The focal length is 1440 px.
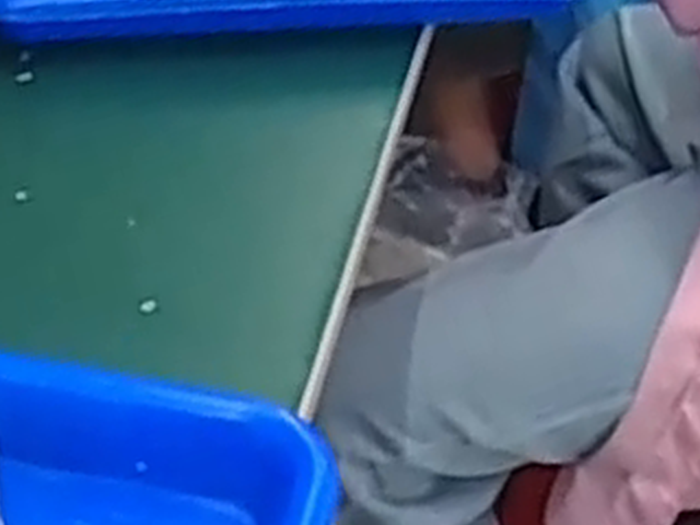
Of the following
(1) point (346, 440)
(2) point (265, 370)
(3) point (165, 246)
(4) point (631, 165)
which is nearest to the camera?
(2) point (265, 370)

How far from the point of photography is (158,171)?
615 mm

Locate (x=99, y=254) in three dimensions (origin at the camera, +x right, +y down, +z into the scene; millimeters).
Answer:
(-99, -3, 567)

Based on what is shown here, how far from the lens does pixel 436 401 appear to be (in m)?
0.832

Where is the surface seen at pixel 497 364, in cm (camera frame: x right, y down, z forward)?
(8.6, 5.9, 84.5)

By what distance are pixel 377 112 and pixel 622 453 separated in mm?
333

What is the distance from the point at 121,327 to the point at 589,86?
2.719 feet

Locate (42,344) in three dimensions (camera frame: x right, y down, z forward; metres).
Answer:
(-0.112, 0.030, 0.518)

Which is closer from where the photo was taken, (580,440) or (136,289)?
(136,289)

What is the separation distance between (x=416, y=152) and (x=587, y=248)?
638 mm

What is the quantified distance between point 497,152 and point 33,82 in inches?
39.35

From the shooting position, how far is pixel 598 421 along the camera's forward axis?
0.867 m

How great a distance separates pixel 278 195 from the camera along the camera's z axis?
1.981 ft

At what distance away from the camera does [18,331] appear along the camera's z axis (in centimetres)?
52.3

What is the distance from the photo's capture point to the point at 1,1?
26.53 inches

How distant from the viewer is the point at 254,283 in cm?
55.5

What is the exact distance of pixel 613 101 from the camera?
125.1cm

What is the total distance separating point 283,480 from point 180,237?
205 millimetres

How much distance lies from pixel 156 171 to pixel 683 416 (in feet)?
1.288

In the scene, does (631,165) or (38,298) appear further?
(631,165)

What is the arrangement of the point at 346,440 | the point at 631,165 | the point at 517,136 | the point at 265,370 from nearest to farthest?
the point at 265,370, the point at 346,440, the point at 631,165, the point at 517,136

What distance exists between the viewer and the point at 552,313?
0.857m
